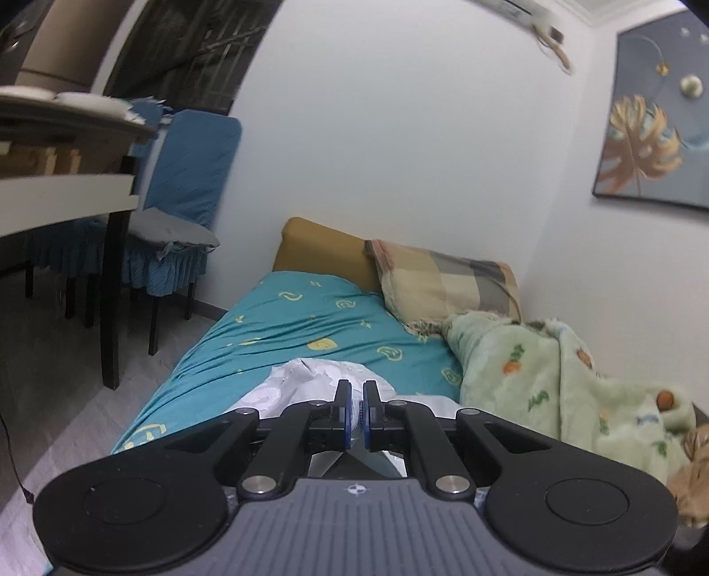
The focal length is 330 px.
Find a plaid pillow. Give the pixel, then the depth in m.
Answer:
[448,284], 1.171 m

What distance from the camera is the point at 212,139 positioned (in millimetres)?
1153

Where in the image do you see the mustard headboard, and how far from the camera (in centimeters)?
(319, 244), 122.3 centimeters

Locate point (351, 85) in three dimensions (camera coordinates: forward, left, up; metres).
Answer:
(1.153, 0.025, 0.912)

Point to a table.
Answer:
(67,195)

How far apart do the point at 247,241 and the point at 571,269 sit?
134.6 cm

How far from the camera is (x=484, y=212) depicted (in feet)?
4.37

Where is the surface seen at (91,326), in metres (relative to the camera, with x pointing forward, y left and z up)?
(0.975, 1.039, -0.084)

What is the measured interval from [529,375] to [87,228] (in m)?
1.38

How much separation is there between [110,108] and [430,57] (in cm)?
126.5

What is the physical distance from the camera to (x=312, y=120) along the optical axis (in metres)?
1.20

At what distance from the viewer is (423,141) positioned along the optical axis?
123.5cm

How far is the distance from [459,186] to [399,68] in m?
0.59

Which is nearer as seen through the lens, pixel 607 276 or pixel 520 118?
pixel 607 276

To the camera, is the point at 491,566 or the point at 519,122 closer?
the point at 491,566

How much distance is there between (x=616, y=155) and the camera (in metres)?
0.89

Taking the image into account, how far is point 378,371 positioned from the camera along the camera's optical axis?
27.53 inches

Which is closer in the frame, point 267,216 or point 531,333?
point 531,333

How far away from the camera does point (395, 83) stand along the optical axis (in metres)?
1.15

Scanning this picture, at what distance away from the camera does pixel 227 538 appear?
42mm
